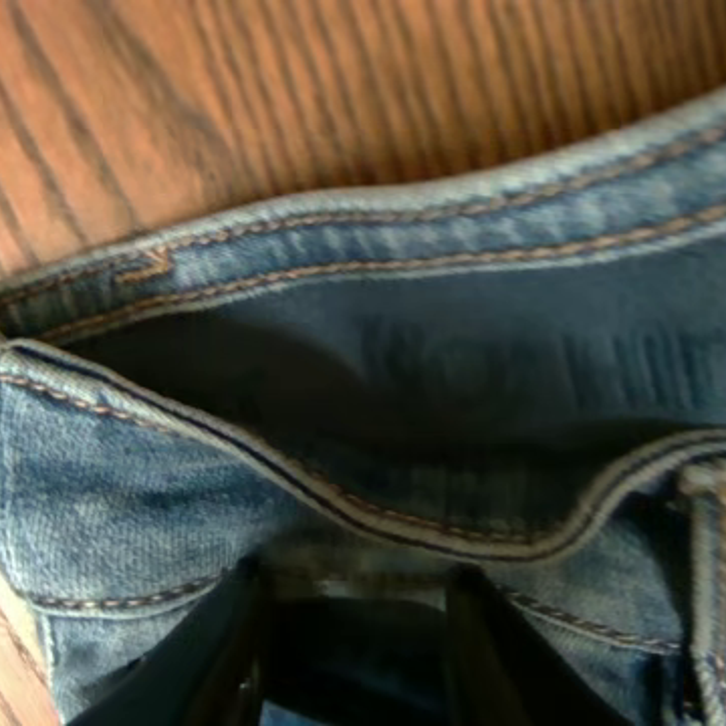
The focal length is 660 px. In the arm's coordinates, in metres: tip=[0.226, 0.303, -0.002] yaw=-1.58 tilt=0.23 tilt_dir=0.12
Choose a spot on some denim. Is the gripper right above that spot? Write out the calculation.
Denim: at (599, 370)
Where the gripper would land: (356, 596)
Offset right in the picture ~ 0.031 m
Offset up in the picture ~ 0.036 m
Picture right, in the arm's axes = (cos(yaw), sin(yaw)) = (cos(-1.58), sin(-1.58)) = (-0.009, -1.000)
Picture up, in the arm's axes = (-sin(yaw), cos(yaw)) = (1.000, -0.009)
Move = offset right * picture right + offset up * picture up = 0.031 * (-0.009, -1.000) + 0.036 * (1.000, -0.009) = (0.036, -0.031) m
New position = tip + move = (0.226, 0.303) + (0.036, -0.031) = (0.262, 0.272) m
Length of the move = sqrt(0.036**2 + (-0.031)**2) = 0.048 m
Lined up (within 0.02 m)? 0.048 >= 0.02, so no
